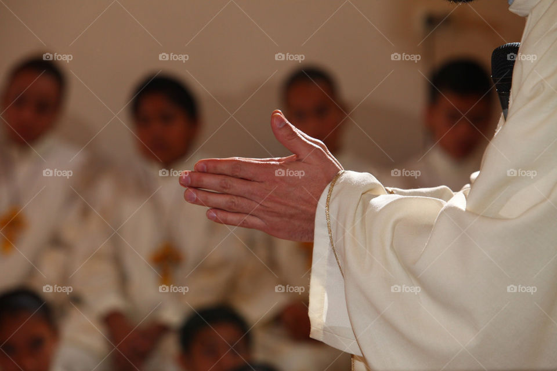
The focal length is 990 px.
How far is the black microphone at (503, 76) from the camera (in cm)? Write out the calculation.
Edges: (517, 42), (504, 118)
Real size parallel to the image plane ≈ 12.6 cm
Size in pixels = √((517 - 504)² + (118 - 42)²) = 77 px
Depth = focal length × real size / size in pixels = 990 × 12.6 / 77 = 162.0 cm
